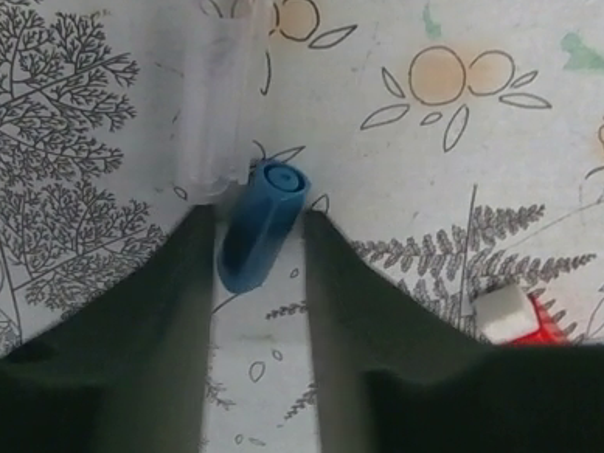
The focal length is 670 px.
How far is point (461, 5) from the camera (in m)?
0.120
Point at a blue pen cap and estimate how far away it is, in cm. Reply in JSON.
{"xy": [270, 204], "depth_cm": 14.1}
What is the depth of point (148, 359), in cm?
6.8
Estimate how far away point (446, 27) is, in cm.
12.3
